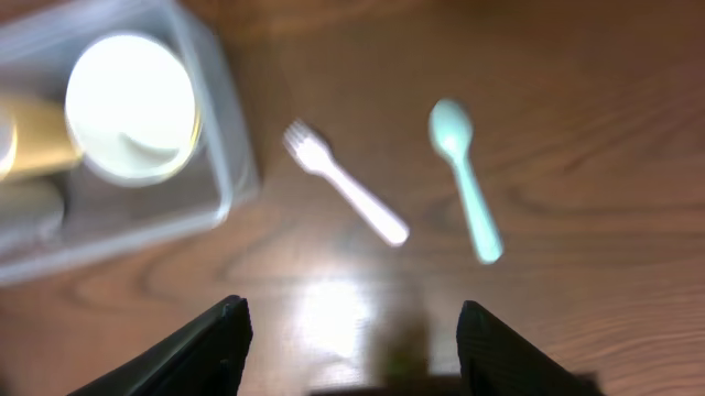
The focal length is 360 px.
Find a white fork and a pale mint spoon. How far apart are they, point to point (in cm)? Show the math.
White fork: at (306, 147), depth ≈ 35.1 cm
Pale mint spoon: at (448, 122), depth ≈ 33.0 cm
Gap in the image plane ≈ 13.5 cm
Depth gap = 35.1 - 33.0 = 2.1 cm
Straight-line distance = √(gap in the image plane² + depth gap²) = √(13.5² + 2.1²) = 13.7 cm
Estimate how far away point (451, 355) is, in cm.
36.4
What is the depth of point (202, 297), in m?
0.393
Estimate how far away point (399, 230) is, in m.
0.351
